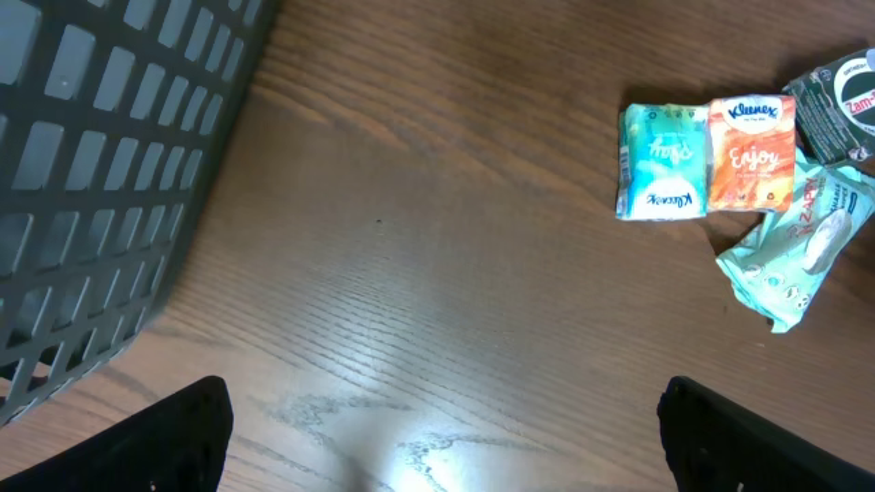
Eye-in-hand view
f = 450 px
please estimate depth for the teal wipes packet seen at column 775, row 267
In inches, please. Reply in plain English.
Looks like 11.1 in.
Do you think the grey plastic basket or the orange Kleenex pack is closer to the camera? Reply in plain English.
That's the grey plastic basket.
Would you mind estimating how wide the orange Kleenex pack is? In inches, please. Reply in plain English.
2.1 in or so.
